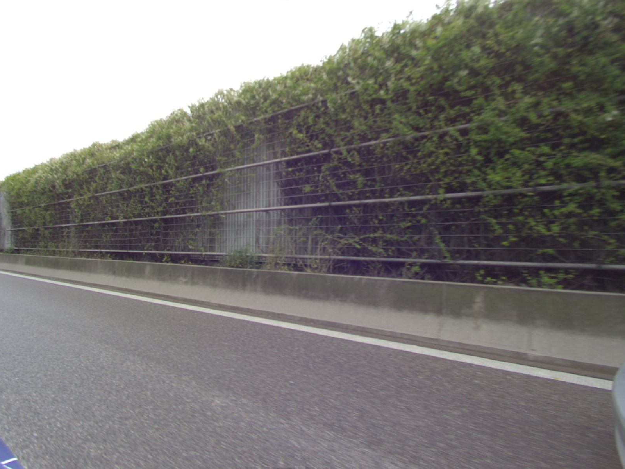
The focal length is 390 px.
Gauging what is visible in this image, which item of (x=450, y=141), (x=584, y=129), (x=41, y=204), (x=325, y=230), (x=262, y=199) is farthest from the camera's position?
(x=41, y=204)

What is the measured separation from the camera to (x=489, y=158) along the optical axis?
5879 millimetres

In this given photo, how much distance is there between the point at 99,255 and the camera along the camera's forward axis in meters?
14.0

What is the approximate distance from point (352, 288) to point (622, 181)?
3.69 metres

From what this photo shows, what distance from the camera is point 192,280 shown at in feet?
29.5

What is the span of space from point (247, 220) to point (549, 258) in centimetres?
610

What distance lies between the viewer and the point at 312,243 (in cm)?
803

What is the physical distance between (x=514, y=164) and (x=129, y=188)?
429 inches

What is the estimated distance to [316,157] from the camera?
786cm

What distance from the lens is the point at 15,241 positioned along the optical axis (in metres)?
20.1

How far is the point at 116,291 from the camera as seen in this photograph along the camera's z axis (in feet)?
35.2

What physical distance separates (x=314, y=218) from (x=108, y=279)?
737 cm

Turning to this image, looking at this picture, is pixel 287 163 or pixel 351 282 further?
pixel 287 163

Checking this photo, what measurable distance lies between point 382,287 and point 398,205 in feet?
4.69

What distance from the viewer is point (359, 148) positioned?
23.9 ft

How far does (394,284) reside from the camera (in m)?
5.98

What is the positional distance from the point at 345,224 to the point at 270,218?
2.13 m

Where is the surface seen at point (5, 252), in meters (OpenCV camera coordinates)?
(-18.43, 1.04, 22.21)

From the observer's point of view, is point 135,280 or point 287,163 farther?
point 135,280

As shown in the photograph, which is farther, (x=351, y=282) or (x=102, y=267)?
(x=102, y=267)

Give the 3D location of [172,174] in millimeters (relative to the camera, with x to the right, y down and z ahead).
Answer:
(-3993, -1655, 10859)

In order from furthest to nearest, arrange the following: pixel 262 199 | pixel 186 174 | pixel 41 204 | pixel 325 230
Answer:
pixel 41 204 → pixel 186 174 → pixel 262 199 → pixel 325 230

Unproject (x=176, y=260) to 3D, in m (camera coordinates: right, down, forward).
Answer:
(-3.98, 0.75, 11.12)
